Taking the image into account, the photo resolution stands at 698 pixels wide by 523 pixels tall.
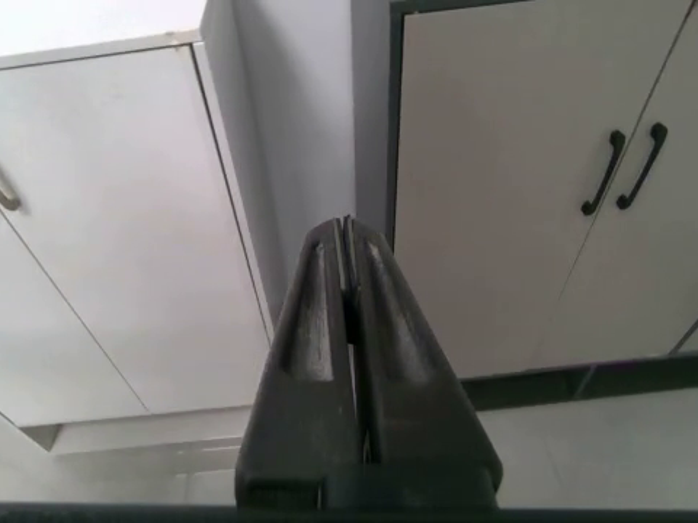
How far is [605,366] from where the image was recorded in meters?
1.106

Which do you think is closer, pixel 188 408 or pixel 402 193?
pixel 402 193

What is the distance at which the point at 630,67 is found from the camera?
0.579 metres

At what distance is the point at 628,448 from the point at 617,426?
1.73 inches

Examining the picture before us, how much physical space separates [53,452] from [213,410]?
0.339 m

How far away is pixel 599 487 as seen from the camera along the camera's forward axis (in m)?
0.963

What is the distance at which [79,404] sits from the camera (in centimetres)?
92.2

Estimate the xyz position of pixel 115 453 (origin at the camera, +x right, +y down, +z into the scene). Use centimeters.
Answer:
(-48.4, 39.9, 93.9)

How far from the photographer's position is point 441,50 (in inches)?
19.66

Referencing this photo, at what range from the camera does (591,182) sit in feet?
2.302

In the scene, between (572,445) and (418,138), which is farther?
(572,445)

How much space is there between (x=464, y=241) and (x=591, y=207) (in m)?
0.190

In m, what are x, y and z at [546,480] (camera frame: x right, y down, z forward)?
(0.382, 0.428, 0.961)

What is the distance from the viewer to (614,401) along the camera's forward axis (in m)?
1.062

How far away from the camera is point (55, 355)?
2.586 ft

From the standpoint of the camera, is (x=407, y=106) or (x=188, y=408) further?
(x=188, y=408)

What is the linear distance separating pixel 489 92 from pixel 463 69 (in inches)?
1.93

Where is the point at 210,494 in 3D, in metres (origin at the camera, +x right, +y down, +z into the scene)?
(-0.274, 0.457, 0.907)

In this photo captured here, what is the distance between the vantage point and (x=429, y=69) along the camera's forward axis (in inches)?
20.14

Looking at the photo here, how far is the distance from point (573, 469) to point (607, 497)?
70mm

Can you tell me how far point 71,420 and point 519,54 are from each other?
3.487 feet
